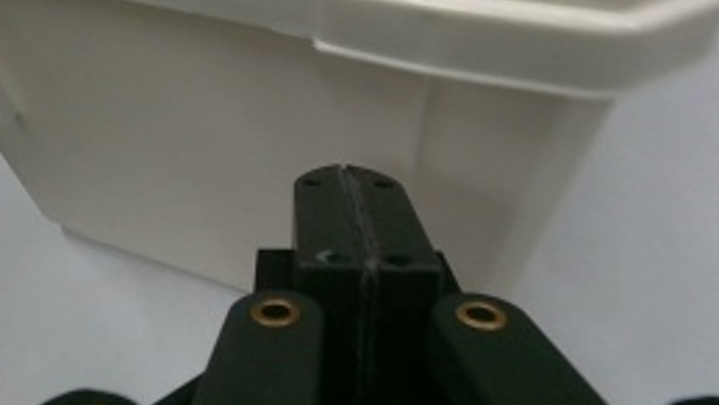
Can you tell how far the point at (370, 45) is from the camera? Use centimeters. approximately 10.1 centimeters
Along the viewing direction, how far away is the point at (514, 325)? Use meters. approximately 0.074 meters
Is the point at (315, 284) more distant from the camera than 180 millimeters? no
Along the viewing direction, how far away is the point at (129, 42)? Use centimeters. approximately 12.3 centimeters
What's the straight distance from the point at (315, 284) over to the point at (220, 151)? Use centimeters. approximately 7.0 centimeters
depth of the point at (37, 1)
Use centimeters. approximately 12.0 centimeters
